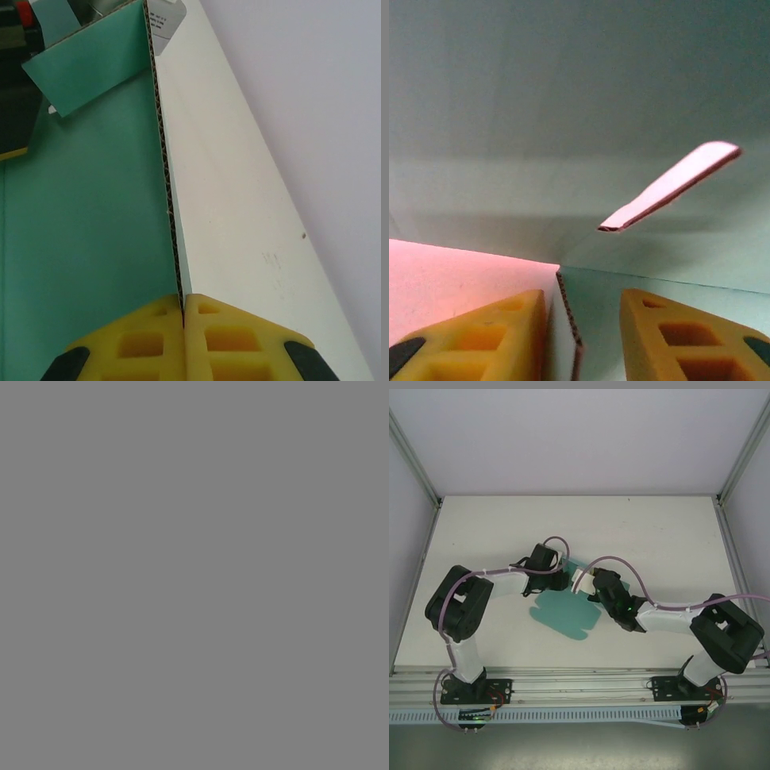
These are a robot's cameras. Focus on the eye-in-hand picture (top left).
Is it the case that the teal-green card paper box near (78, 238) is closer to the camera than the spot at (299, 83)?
Yes.

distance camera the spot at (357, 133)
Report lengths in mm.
Estimated at 404 millimeters.

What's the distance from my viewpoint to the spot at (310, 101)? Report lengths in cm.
I'd say 42.1 centimeters.

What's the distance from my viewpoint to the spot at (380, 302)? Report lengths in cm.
Close to 45.8 centimeters.

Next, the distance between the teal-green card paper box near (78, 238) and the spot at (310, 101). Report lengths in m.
roughly 0.372 meters

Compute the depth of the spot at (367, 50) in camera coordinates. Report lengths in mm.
The spot at (367, 50) sits about 371 millimeters away.

